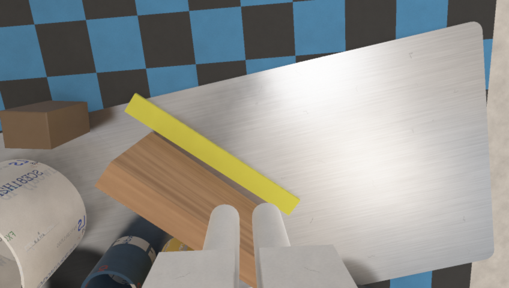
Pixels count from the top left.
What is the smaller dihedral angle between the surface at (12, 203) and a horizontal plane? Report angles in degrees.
89

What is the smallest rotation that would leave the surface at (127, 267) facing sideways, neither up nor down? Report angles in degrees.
0

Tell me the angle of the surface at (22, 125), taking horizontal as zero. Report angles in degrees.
0

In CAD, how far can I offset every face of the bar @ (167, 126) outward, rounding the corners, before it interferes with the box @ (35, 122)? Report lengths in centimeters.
3.5

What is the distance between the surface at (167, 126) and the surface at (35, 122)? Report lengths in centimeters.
10.4

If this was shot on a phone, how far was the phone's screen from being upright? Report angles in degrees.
76

